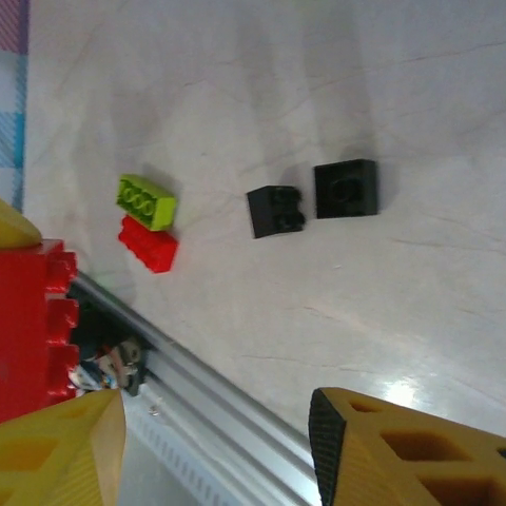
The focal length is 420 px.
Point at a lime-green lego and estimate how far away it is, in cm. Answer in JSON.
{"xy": [144, 200], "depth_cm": 37.6}
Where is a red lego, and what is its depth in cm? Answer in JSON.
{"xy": [22, 316], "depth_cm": 11.4}
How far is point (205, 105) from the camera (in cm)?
33.7
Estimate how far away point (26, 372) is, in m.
0.117
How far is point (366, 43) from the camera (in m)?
0.240
